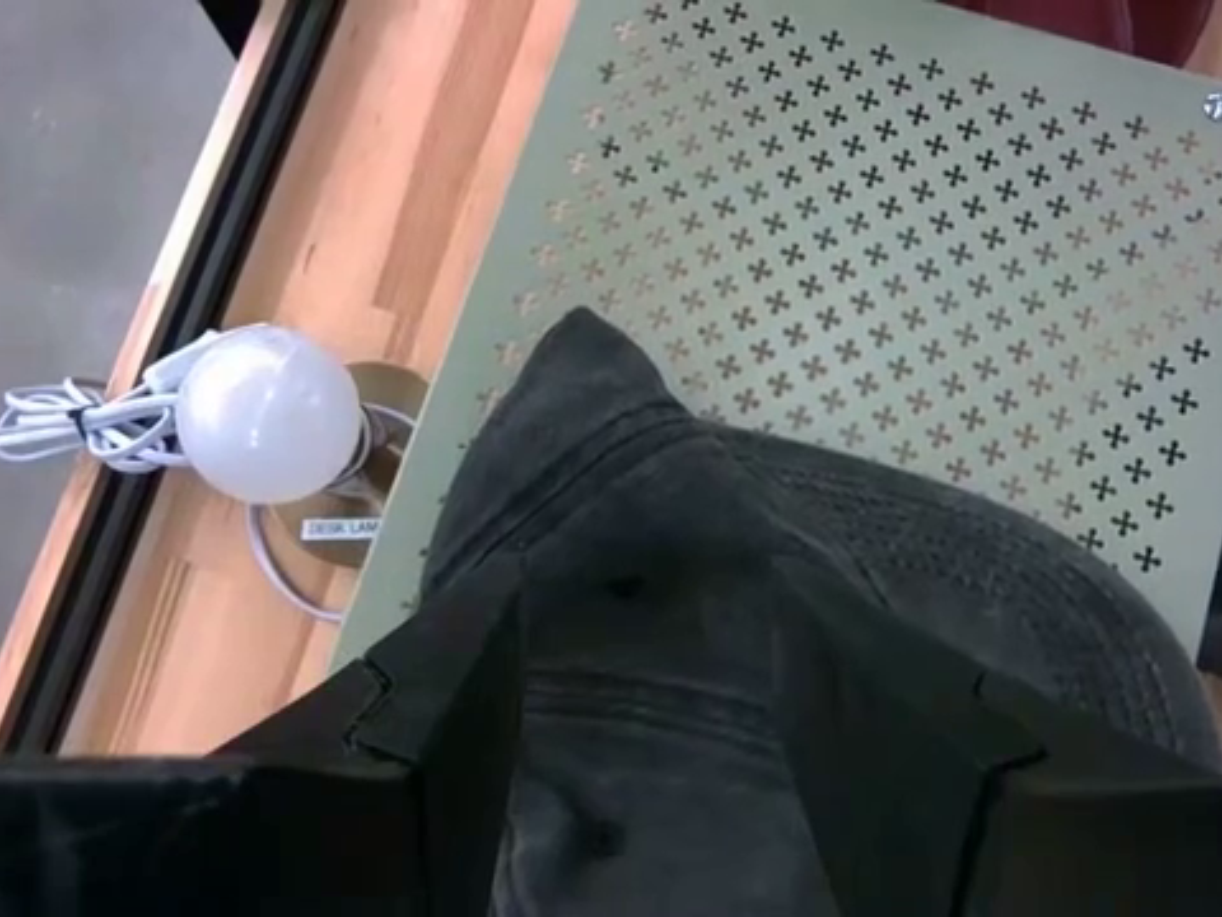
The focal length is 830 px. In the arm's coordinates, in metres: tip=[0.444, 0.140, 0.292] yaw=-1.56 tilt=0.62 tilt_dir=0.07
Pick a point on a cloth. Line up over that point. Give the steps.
Cloth: at (640, 689)
Spot straight below the gripper: (631, 645)
Gap right in the picture ≈ 0.002 m
Gap up in the picture ≈ -0.009 m
Picture right, in the arm's axes = (cos(yaw), sin(yaw)) = (cos(-1.56), sin(-1.56)) = (0.011, -1.000)
Picture up, in the arm's axes = (-sin(yaw), cos(yaw)) = (1.000, 0.011)
Move = gap right × picture right + gap up × picture up = 0.002 × (0.011, -1.000) + (-0.009) × (1.000, 0.011) = (-0.009, -0.002) m
Goal = tip + move = (0.444, 0.140) + (-0.009, -0.002) = (0.435, 0.138) m
Distance to move = √((-0.009)² + (-0.002)²) = 0.009 m
Lined up before moving (within 0.02 m)? 0.009 < 0.02, so yes
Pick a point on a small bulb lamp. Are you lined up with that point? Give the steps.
Small bulb lamp: at (268, 416)
Spot straight below the gripper: (631, 645)
Gap right in the picture ≈ -0.110 m
Gap up in the picture ≈ 0.074 m
Picture right, in the arm's axes = (cos(yaw), sin(yaw)) = (cos(-1.56), sin(-1.56)) = (0.011, -1.000)
Picture up, in the arm's axes = (-sin(yaw), cos(yaw)) = (1.000, 0.011)
Move = gap right × picture right + gap up × picture up = -0.110 × (0.011, -1.000) + 0.074 × (1.000, 0.011) = (0.073, 0.111) m
Goal = tip + move = (0.444, 0.140) + (0.073, 0.111) = (0.517, 0.251) m
Distance to move = √(0.073² + 0.111²) = 0.133 m
Lined up (within 0.02 m)? 0.133 ≥ 0.02, so no
